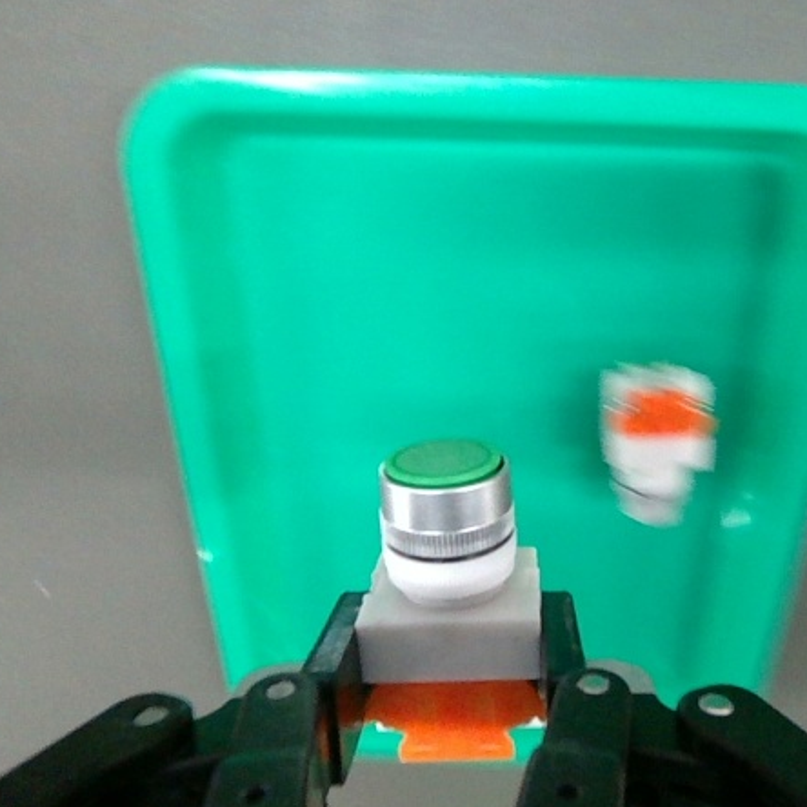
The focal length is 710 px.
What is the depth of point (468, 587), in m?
0.136
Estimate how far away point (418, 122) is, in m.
0.248
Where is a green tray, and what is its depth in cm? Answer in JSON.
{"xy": [393, 260], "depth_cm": 28.0}
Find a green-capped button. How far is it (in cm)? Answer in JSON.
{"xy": [437, 462], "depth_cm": 14.0}
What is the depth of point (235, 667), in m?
0.347
